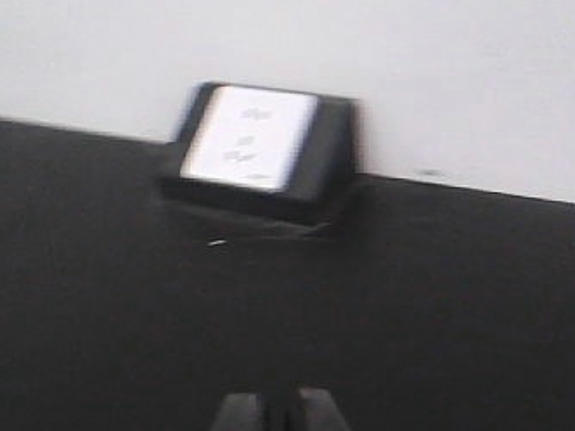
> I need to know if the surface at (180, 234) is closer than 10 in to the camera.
no
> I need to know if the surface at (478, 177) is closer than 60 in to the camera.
yes
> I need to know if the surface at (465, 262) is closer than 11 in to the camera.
no
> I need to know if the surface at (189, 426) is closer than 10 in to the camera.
no
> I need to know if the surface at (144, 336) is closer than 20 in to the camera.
no
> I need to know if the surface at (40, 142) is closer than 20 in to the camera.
no
